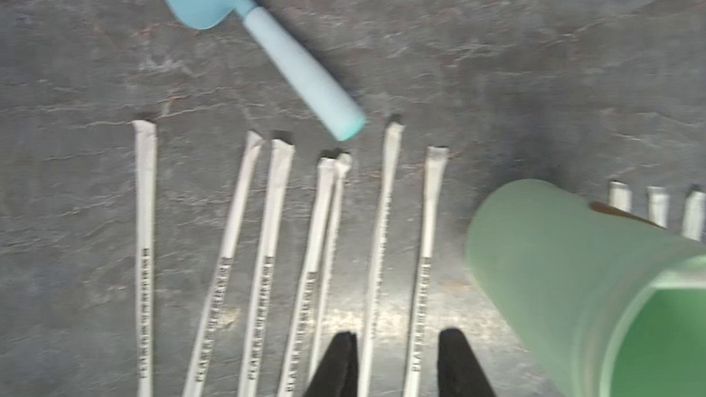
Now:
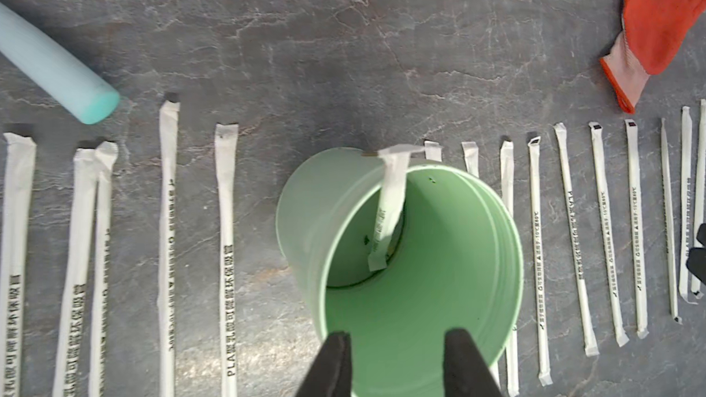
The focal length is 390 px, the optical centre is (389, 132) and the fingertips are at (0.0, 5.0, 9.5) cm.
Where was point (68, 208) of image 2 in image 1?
[309, 206]
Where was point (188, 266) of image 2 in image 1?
[391, 269]
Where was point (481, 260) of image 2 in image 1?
out of view
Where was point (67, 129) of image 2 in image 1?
[314, 139]
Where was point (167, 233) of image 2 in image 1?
[381, 239]
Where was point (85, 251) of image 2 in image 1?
[319, 244]
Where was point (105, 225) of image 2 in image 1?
[335, 225]
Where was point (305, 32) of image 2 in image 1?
[514, 64]
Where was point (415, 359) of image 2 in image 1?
out of view
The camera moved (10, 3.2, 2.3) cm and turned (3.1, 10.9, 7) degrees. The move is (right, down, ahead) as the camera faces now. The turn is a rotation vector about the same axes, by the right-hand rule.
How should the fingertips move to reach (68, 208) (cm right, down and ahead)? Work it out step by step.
In image 1: (309, 206)
Lens distortion: small
With the camera's turn undone = (309, 206) rotated by (-3.1, -10.9, -7) degrees = (238, 248)
Shift in x = 238 − 68 = 170 px
Pixels from centre = 238 − 389 = -151 px
Depth = (focal length × move right − pixels from centre × move ahead) / shift = (390 × 10 − (-151) × 2.3) / 170 = (3900 − (-347.3)) / 170 = 4247.3 / 170 = 25.0 cm
Right of the camera ≈ -20.6 cm
Down from the camera ≈ 4.6 cm
Offset = (right, down, depth) − fingertips = (-20.6, 4.6, 25.0) − (0.0, 5.0, 9.5) = (-20.6, -0.4, 15.5) cm
Would closing now pinch that exact spot? no
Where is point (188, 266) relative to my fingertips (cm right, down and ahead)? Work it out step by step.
In image 1: (391, 269)
Lens distortion: small
With the camera's turn undone = (391, 269) rotated by (-3.1, -10.9, -7) degrees = (334, 299)
Shift in x = 334 − 188 = 146 px
Pixels from centre = 334 − 389 = -55 px
Depth = (focal length × move right − pixels from centre × move ahead) / shift = (390 × 10 − (-55) × 2.3) / 146 = (3900 − (-126.5)) / 146 = 4026.5 / 146 = 27.6 cm
Right of the camera ≈ -14.3 cm
Down from the camera ≈ 8.9 cm
Offset = (right, down, depth) − fingertips = (-14.3, 8.9, 27.6) − (0.0, 5.0, 9.5) = (-14.3, 3.9, 18.1) cm
Would closing now pinch that exact spot? no
